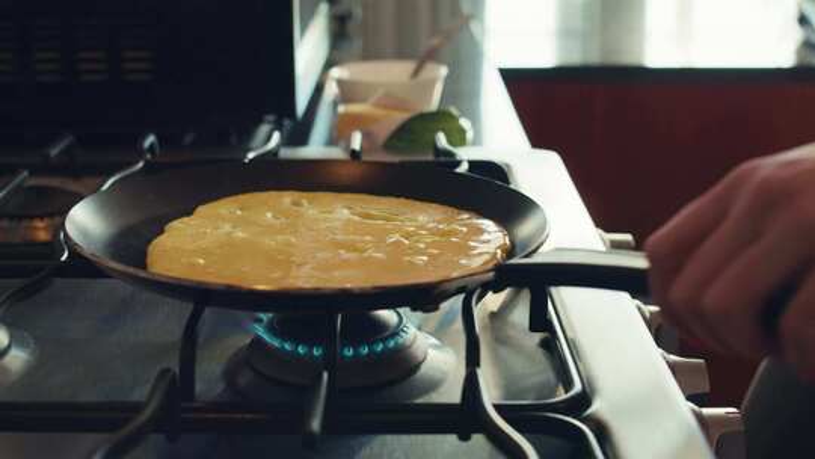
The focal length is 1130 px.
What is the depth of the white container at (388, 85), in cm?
133.9
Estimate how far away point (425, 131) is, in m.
1.147
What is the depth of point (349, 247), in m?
0.768
